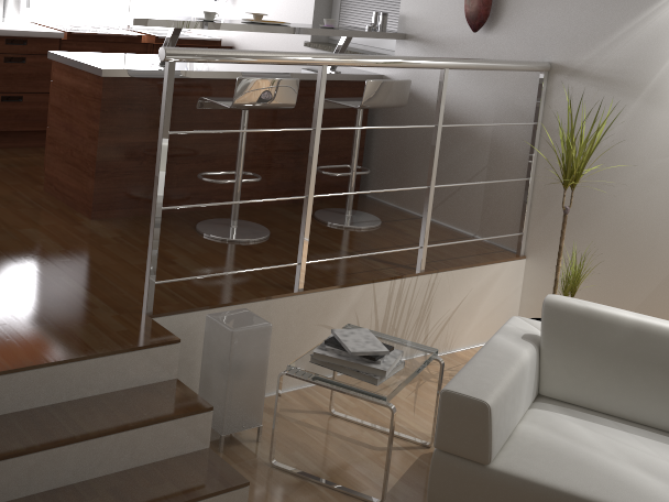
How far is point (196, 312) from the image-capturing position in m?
3.98

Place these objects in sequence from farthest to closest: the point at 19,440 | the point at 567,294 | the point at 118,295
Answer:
the point at 567,294, the point at 118,295, the point at 19,440

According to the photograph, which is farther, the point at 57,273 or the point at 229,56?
the point at 57,273

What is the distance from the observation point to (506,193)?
17.6 ft

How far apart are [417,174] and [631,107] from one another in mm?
1512

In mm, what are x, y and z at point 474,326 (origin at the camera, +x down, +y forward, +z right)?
(376, 5178, 723)

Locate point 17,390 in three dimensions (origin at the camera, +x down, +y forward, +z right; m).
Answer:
(0.45, 3.28, -1.05)

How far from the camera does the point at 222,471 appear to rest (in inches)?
135

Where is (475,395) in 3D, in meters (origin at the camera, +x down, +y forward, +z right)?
(0.44, 3.19, 0.44)

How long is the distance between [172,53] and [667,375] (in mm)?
2108

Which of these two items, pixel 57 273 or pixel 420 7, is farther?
pixel 420 7

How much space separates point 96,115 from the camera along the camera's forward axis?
16.0 ft

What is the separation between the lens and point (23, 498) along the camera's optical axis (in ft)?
10.2

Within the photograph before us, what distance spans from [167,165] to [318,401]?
62.6 inches

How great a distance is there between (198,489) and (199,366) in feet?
2.75

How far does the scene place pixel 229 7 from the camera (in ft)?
23.6

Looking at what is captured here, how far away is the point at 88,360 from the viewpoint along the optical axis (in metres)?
3.43

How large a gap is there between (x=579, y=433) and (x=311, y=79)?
2.86 m

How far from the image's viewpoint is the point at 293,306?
4.32m

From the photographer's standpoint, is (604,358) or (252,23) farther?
(252,23)

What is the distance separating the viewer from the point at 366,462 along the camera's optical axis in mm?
3923

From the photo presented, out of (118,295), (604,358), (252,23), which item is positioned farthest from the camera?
(252,23)

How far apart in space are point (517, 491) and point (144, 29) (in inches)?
207
